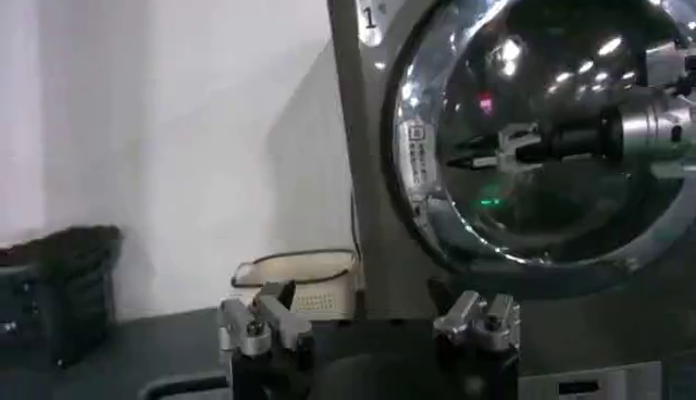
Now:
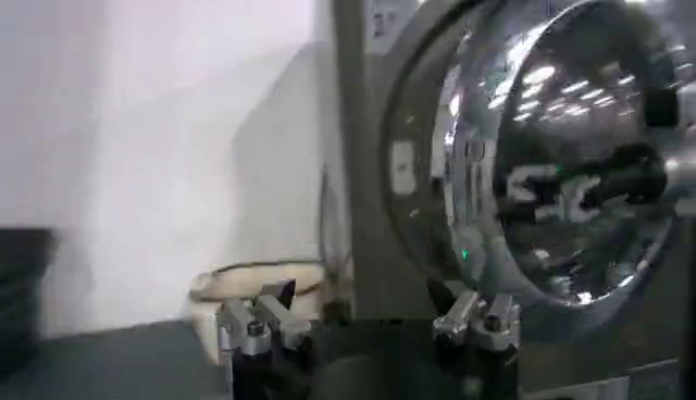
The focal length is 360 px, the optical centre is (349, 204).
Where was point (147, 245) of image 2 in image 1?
[195, 238]
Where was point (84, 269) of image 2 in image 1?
[144, 261]
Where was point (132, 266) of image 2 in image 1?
[184, 258]
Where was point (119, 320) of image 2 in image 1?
[175, 306]
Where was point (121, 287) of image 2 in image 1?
[176, 277]
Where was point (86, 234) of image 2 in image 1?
[144, 230]
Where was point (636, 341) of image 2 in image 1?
[673, 324]
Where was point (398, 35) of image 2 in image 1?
[392, 24]
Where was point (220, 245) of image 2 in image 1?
[259, 236]
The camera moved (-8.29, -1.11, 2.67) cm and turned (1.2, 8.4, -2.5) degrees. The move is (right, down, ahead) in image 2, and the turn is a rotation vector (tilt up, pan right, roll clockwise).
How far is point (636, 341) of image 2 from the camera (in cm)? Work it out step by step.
In image 1: (673, 324)
Lens distortion: small
With the camera's turn undone = (673, 324) rotated by (-1.2, -8.4, 2.5) degrees = (585, 331)
Shift in x = 585 - 636 = -51 px
Pixels from centre = 585 - 349 = 236 px
Depth = (focal length * move right - pixels from centre * move ahead) / shift = (360 * (-8.29) - 236 * 2.67) / (-51) = (-2984.4 - 630.12) / (-51) = -3614.52 / (-51) = 70.9 cm
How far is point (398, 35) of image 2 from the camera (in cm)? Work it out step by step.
In image 1: (392, 24)
Lens distortion: small
With the camera's turn undone = (392, 24) rotated by (-1.2, -8.4, 2.5) degrees = (346, 36)
Shift in x = 346 - 398 = -52 px
Pixels from centre = 346 - 349 = -3 px
Depth = (focal length * move right - pixels from centre * move ahead) / shift = (360 * (-8.29) - (-3) * 2.67) / (-52) = (-2984.4 - (-8.01)) / (-52) = -2976.39 / (-52) = 57.2 cm
